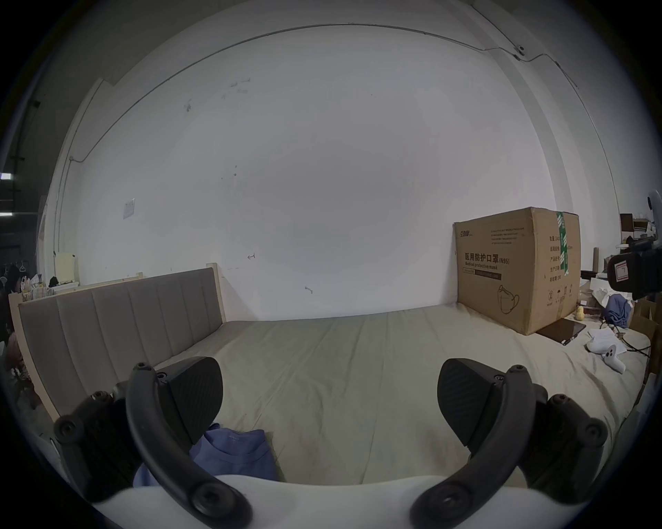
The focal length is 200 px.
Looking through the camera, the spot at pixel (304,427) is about 0.330 m away.
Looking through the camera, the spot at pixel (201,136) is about 1.057 m away.
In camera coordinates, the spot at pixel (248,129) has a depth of 1.049 m.
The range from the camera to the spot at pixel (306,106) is 1.026 m.
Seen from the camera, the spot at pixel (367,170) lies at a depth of 1.050 m.
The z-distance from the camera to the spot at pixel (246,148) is 1.061 m.
